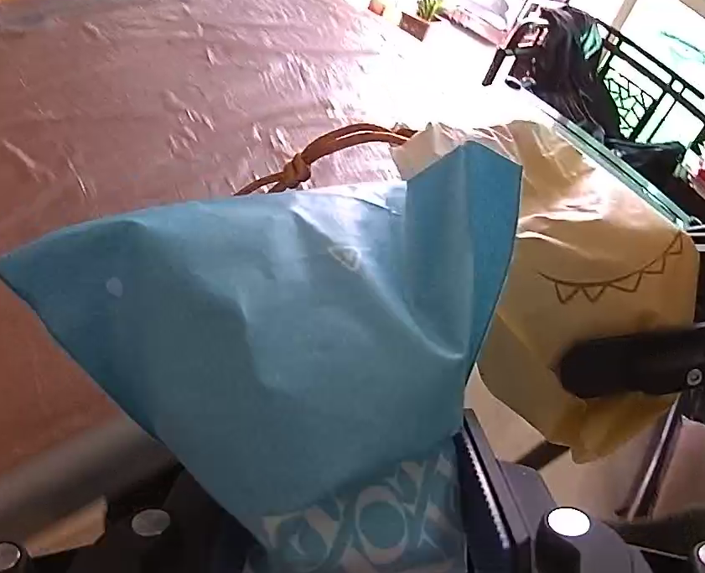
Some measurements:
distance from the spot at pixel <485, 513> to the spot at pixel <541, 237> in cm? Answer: 10.5 cm
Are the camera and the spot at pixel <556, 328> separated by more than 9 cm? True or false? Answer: true
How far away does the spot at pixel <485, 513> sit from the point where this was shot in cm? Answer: 8.3 cm
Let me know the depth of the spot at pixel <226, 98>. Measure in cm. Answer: 28.7 cm
